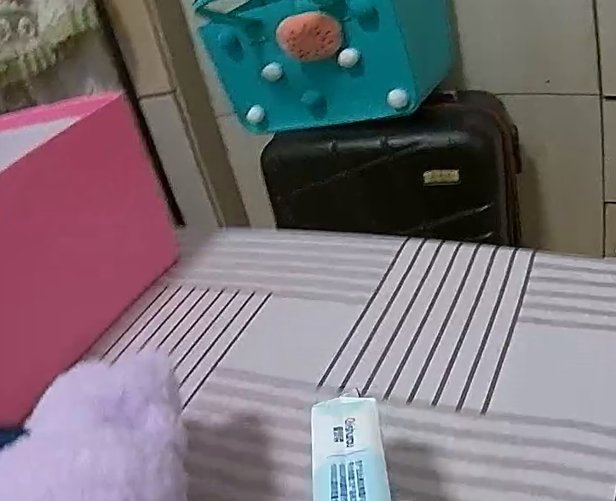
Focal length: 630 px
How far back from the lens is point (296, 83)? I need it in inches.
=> ~34.2 in
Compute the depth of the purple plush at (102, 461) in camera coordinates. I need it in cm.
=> ~14.8 cm
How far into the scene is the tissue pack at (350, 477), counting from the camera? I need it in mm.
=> ~139 mm
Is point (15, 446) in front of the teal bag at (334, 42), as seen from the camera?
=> yes
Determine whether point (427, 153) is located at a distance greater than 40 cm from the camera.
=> yes
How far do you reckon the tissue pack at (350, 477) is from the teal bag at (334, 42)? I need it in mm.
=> ~733 mm
